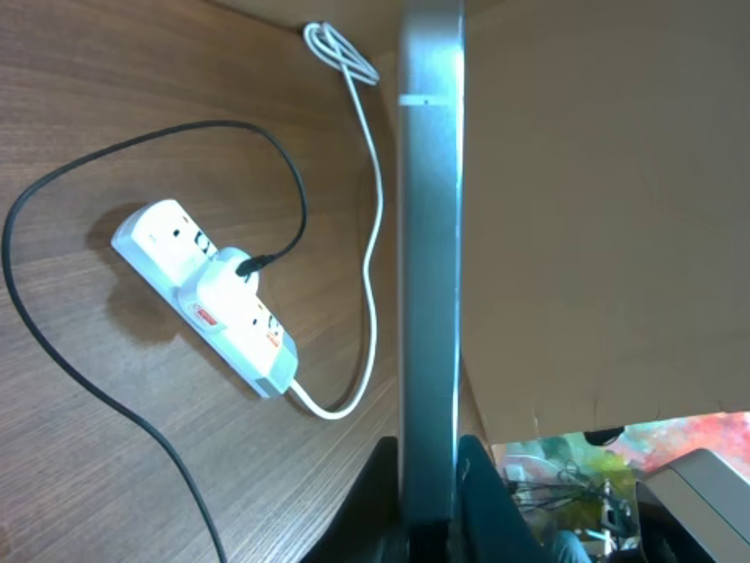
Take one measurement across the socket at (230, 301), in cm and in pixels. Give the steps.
Physical span ≈ 20.2 cm
Endpoints: (140, 211), (295, 367)
Apparent span = √((295 − 140)² + (367 − 211)²) = 220 px
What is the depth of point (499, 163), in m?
0.876
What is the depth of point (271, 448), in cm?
48.8
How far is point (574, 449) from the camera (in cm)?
246.5
